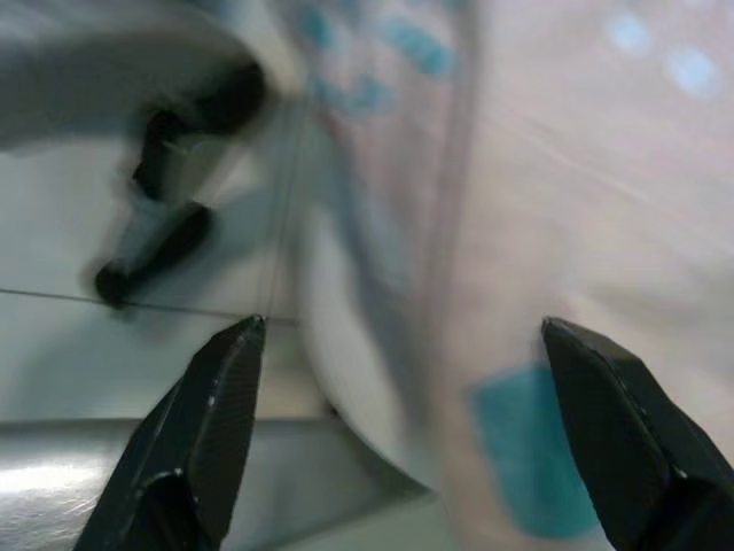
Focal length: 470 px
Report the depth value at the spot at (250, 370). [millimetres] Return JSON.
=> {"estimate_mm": 100}
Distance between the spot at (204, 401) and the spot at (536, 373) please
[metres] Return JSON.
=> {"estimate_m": 0.083}
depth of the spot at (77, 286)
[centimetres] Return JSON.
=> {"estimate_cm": 69.9}
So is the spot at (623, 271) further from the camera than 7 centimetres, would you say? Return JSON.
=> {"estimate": true}
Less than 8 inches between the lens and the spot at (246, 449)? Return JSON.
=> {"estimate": true}
